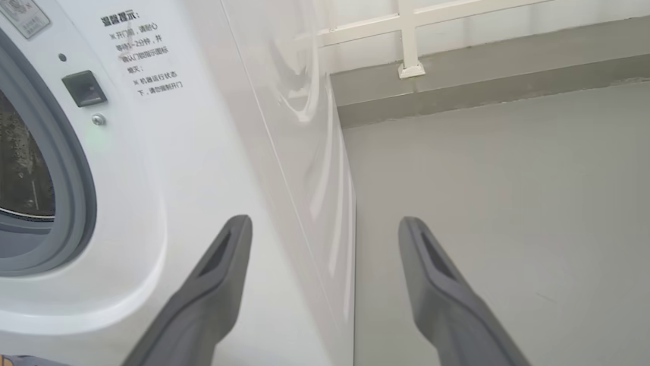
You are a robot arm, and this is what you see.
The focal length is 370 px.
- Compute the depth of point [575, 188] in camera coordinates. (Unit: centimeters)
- 64.7 cm
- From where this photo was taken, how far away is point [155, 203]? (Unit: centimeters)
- 27.2 cm
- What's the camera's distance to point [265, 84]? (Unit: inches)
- 10.8 in
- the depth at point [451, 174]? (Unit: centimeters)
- 75.1 cm
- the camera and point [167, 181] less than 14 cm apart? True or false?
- false
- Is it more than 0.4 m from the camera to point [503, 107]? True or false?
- true
